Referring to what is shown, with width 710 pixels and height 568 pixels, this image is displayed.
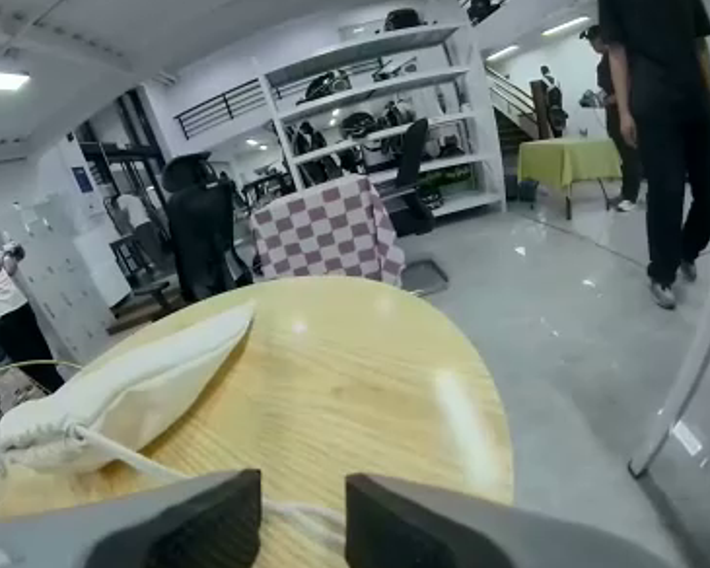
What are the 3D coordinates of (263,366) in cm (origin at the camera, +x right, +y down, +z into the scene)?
(-8.9, 8.1, 27.1)

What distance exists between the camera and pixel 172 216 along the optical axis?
114.7 cm

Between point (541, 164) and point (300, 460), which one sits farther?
point (541, 164)

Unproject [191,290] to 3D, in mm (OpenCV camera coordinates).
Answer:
(-821, 17, 1346)

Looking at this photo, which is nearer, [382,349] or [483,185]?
[382,349]

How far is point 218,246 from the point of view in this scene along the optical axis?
144.6cm

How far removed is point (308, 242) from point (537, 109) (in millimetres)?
5548

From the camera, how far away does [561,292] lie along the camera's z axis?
154.7cm

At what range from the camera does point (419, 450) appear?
159 mm

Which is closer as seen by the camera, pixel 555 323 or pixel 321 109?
pixel 555 323

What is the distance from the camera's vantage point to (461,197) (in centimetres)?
321.9

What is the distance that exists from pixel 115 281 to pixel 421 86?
14.351 feet

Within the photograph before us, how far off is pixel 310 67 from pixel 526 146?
84.35 inches

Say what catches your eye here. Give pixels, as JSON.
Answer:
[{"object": "bag", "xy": [127, 386]}]

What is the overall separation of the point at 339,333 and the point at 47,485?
13.70 inches

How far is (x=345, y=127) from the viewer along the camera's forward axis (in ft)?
9.142

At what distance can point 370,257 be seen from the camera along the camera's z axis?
1.547 meters

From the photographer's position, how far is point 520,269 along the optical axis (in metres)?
1.889
